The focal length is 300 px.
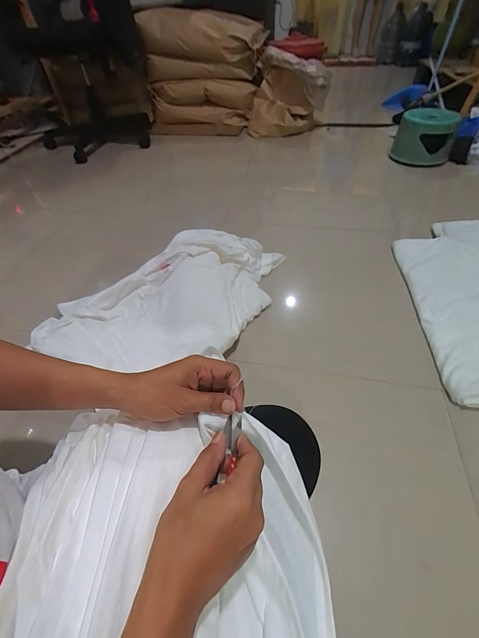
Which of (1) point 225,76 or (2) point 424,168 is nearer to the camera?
(2) point 424,168

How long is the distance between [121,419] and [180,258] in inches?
19.57

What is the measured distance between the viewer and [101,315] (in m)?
0.71

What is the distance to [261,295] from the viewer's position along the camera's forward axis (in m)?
0.78

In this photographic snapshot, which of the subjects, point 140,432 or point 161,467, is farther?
point 140,432

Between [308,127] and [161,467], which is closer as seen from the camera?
[161,467]

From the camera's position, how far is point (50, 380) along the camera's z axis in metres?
0.34

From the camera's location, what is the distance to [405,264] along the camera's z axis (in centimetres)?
85.3

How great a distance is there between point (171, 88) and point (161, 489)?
1970 mm

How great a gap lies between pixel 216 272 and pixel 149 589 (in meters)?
0.63

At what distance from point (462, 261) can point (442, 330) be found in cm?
26.9

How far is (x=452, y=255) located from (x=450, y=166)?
0.79 metres

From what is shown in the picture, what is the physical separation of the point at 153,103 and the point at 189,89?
0.817 feet

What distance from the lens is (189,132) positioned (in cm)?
185.9

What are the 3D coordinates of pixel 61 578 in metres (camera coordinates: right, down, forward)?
(-0.153, 0.224, 0.257)

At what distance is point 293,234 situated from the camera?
108.8 cm

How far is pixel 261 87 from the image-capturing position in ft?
5.27

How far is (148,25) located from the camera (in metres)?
1.39

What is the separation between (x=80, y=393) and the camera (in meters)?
0.34

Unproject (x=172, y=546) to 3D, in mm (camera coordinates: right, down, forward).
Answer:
(-53, 180, 235)

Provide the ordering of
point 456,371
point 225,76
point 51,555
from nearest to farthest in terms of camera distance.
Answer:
point 51,555
point 456,371
point 225,76

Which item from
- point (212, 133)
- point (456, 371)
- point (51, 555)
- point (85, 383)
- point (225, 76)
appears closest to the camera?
point (51, 555)

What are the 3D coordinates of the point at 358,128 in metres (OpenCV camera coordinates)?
(0.690, -1.105, 1.734)
